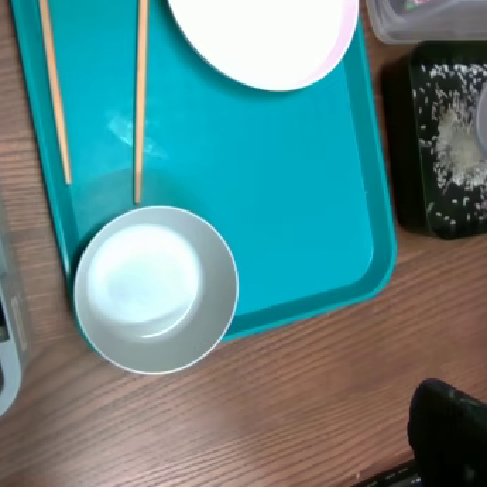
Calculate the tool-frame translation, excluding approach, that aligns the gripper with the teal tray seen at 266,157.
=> 6.4 cm right; 4.6 cm down
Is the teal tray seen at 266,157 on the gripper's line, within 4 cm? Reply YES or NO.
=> NO
